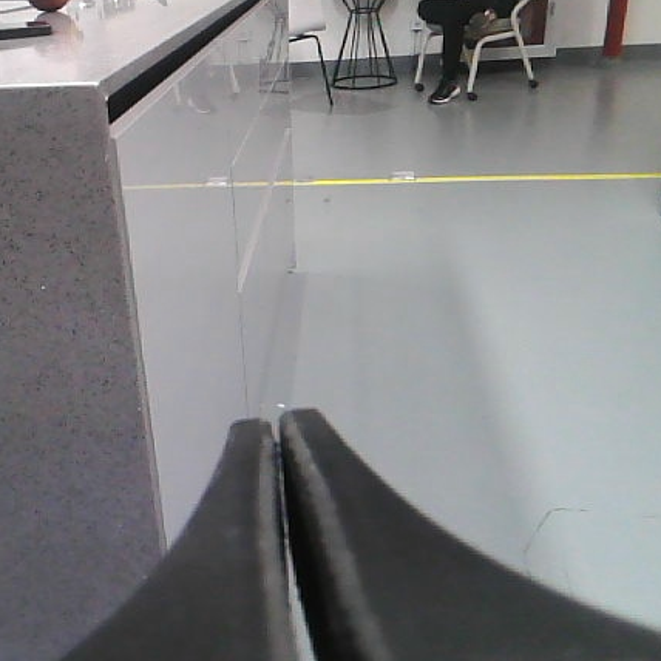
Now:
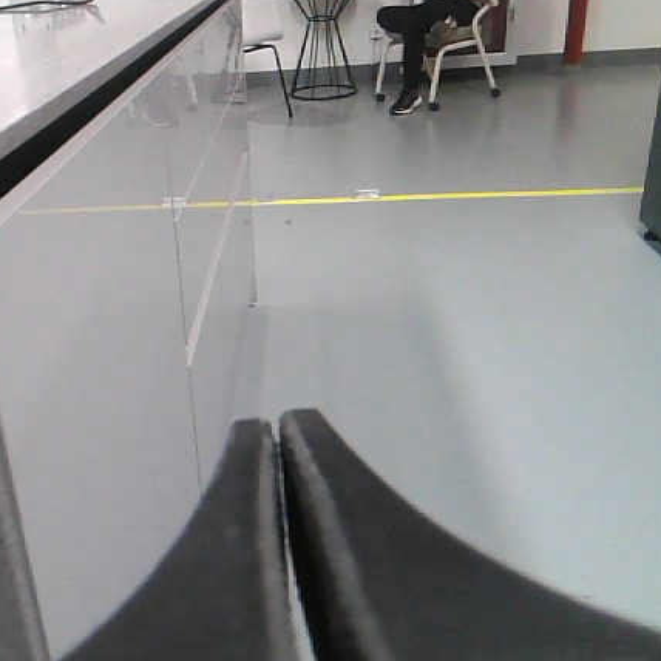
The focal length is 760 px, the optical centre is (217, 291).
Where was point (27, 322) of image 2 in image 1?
[144, 196]
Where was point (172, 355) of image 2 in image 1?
[229, 274]
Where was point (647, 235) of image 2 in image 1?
out of view
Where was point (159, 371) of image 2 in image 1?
[220, 282]
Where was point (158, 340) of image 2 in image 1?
[219, 257]
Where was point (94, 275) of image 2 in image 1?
[180, 185]
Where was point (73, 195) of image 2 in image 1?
[168, 120]
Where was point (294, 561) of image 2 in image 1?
on the gripper
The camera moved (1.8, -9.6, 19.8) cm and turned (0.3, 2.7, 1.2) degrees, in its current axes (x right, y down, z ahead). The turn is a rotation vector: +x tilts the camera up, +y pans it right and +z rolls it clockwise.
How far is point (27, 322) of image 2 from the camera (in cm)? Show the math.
In image 1: (144, 196)
Lens distortion: small
Corrected for the turn = (144, 196) rotated by (-0.3, -2.7, -1.2) degrees = (106, 201)
Shift in y = 201 − 322 = -121 px
Pixels from centre = 201 − 291 = -90 px
Depth = (focal length × move down − pixels from centre × move ahead) / shift = (760 × (-9.6) − (-90) × 19.8) / (-121) = (-7296 − (-1782)) / (-121) = -5514 / (-121) = 45.6 cm
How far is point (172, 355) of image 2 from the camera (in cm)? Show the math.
In image 1: (229, 274)
Lens distortion: small
Corrected for the turn = (229, 274) rotated by (-0.3, -2.7, -1.2) degrees = (193, 278)
Shift in y = 278 − 355 = -77 px
Pixels from centre = 278 − 291 = -13 px
Depth = (focal length × move down − pixels from centre × move ahead) / shift = (760 × (-9.6) − (-13) × 19.8) / (-77) = (-7296 − (-257.4)) / (-77) = -7038.6 / (-77) = 91.4 cm
